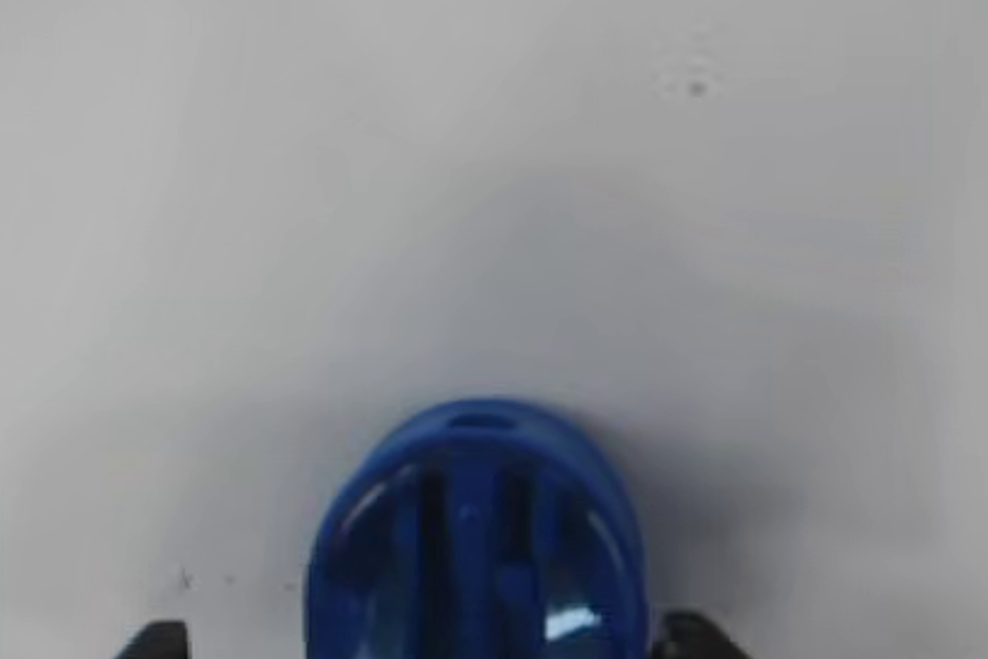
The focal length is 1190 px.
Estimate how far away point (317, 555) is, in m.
0.130
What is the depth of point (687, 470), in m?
0.136
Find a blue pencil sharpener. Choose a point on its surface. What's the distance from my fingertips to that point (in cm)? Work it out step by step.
Where the fingertips would meet: pixel (411, 652), depth: about 12.1 cm
Blue pencil sharpener: pixel (475, 587), depth: about 12.7 cm
Forward = object depth - fingertip depth = 12.7 - 12.1 = 0.6 cm
Right of the fingertips: about 0.7 cm
Down from the fingertips: about -0.6 cm
Total distance = sqrt(forward^2 + right^2 + down^2) = sqrt(0.6^2 + 0.7^2 + (-0.6)^2) = 1.1 cm
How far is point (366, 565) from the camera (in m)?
0.129
